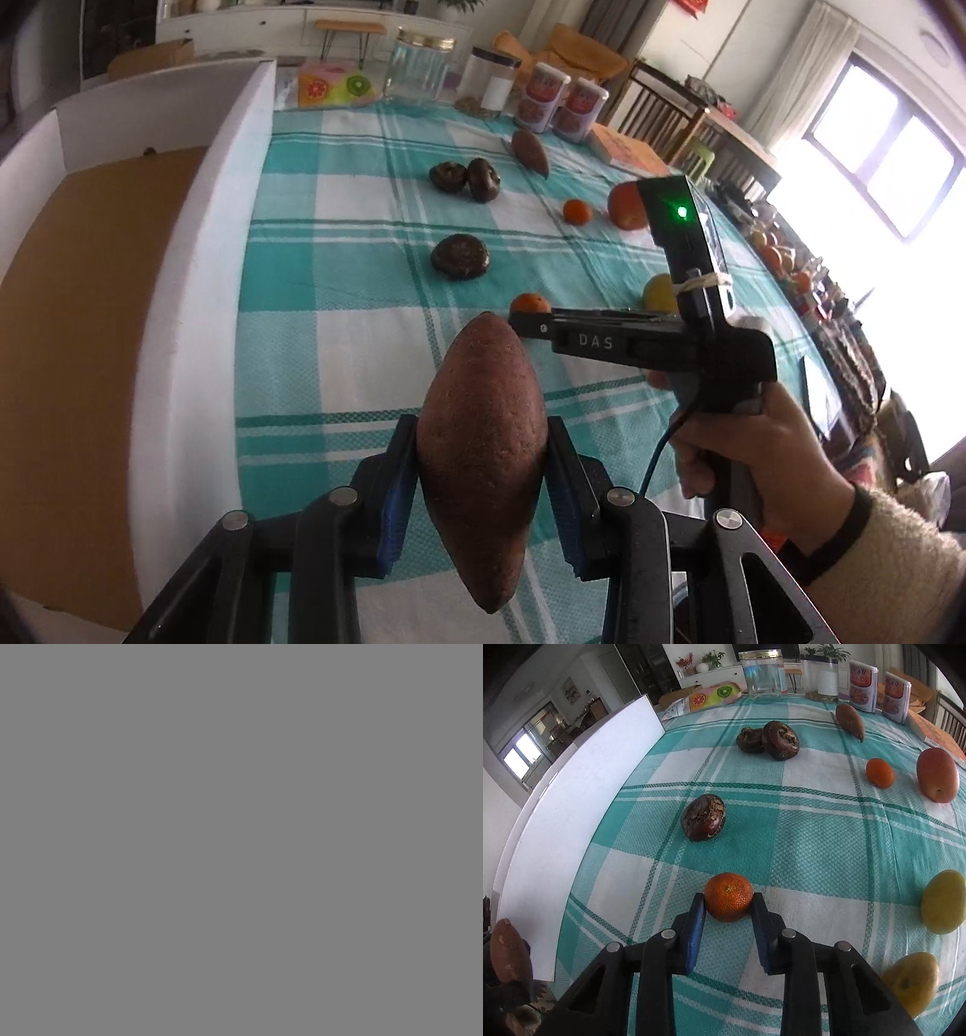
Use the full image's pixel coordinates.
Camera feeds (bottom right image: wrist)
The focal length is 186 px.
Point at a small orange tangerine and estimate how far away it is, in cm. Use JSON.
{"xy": [728, 900], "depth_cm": 10.7}
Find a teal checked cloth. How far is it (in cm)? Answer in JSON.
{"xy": [815, 840], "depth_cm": 13.3}
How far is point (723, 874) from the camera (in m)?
0.118
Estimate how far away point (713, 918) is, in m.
0.126
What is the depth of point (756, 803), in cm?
16.4
